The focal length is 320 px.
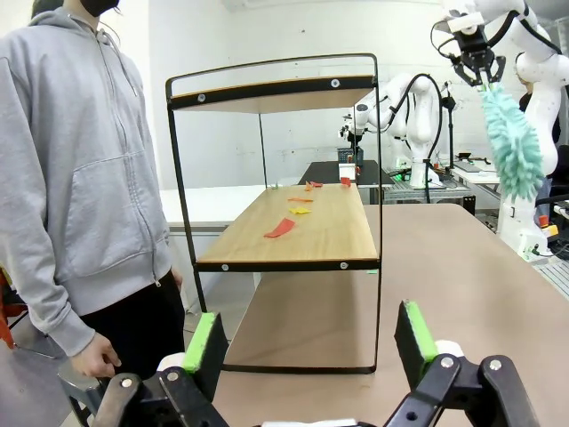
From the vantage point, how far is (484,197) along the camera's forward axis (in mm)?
3440

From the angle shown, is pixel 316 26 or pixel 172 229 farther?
pixel 316 26

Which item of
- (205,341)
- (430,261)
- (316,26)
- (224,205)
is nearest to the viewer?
(205,341)

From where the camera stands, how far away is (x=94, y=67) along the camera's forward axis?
0.490 meters

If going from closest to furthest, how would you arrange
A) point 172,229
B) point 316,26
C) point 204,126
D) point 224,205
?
1. point 172,229
2. point 224,205
3. point 204,126
4. point 316,26

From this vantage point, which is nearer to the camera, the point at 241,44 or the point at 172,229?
the point at 172,229

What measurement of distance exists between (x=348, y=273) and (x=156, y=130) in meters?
1.641

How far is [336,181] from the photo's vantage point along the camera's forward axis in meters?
1.851

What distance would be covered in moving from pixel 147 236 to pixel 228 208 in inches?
24.61

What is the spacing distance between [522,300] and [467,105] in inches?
136.59

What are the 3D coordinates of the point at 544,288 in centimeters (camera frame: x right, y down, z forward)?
(49.9, 13.5, 46.5)

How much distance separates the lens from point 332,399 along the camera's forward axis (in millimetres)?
328

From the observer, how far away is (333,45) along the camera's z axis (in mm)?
3157

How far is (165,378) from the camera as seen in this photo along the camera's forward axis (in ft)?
0.295

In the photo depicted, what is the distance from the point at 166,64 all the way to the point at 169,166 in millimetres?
703

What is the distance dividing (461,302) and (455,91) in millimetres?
3481

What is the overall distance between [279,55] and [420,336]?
3644 millimetres

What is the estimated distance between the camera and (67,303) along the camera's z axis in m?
0.414

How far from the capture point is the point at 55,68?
39.7cm

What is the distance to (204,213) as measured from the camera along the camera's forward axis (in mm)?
1185

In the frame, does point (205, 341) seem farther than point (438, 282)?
No

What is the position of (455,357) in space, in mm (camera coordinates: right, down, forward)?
(56, 46, 90)

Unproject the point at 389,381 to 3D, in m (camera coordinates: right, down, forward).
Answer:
(0.128, 0.198, 0.344)
